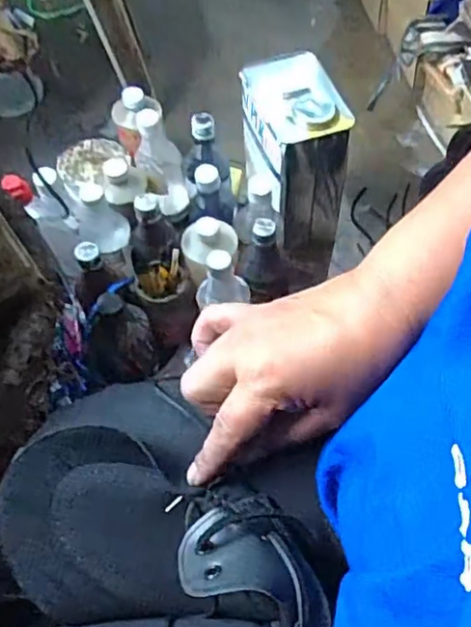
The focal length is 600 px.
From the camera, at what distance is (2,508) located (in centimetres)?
33.8

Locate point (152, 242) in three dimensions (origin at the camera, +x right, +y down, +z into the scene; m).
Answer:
(-0.106, -0.089, 0.814)

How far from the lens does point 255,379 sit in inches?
11.29

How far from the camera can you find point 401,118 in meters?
1.12

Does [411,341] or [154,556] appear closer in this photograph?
[411,341]

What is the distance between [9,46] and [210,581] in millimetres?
401

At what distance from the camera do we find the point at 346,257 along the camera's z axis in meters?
0.95

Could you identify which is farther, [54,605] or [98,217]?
[98,217]

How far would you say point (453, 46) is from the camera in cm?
96.2

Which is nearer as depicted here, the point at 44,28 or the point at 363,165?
the point at 363,165

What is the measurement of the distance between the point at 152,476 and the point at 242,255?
0.51 metres

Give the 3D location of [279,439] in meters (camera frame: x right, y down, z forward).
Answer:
(0.024, 0.068, 0.314)

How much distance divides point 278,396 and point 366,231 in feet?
2.46

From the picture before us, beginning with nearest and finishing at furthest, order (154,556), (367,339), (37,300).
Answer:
(367,339) < (154,556) < (37,300)

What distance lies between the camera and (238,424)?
294 mm

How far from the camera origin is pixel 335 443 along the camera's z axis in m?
0.29

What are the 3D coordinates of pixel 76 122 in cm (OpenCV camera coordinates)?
(-26.6, -31.9, 110.3)

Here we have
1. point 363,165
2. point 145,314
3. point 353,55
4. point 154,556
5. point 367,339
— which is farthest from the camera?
point 353,55

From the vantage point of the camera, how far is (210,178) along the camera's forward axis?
796 mm

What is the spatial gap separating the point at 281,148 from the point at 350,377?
1.807 feet

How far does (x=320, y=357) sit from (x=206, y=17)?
45.42 inches

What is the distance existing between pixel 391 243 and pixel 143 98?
71.1cm

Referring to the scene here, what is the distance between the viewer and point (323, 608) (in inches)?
11.01
